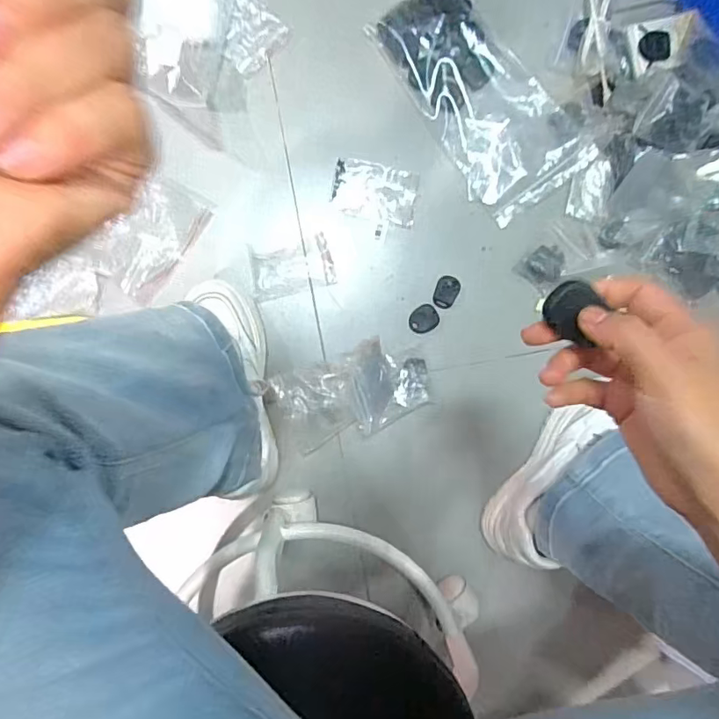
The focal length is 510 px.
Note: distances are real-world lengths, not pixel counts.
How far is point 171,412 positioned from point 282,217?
0.334 metres

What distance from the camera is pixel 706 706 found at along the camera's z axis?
29.6 centimetres

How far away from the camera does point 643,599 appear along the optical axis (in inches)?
15.85

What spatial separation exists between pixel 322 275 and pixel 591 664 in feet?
1.976

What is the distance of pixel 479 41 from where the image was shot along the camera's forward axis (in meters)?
0.607

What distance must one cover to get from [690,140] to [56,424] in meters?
0.692

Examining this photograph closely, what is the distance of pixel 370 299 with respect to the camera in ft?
2.062

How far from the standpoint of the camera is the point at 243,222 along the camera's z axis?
0.620 m

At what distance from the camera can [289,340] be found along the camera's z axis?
62.7cm

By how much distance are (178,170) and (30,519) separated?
1.656 feet

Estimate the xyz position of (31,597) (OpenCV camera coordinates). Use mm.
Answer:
(-132, 96, 206)

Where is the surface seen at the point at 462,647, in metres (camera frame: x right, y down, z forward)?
(0.107, 0.299, 0.529)

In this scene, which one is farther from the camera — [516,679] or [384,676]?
[516,679]

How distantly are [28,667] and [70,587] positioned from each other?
0.101ft

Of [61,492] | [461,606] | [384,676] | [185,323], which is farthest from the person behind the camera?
[461,606]

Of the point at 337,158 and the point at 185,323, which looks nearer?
the point at 185,323

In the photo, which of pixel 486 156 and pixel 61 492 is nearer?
pixel 61 492

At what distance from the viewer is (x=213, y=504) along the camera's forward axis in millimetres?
662

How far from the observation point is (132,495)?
295mm

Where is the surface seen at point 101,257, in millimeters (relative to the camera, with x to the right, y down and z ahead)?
(-302, -120, 597)

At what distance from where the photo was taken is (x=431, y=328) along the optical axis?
0.631m

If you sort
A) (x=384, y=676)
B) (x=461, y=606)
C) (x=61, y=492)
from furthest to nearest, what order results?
(x=461, y=606) → (x=384, y=676) → (x=61, y=492)

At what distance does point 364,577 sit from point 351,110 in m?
0.575
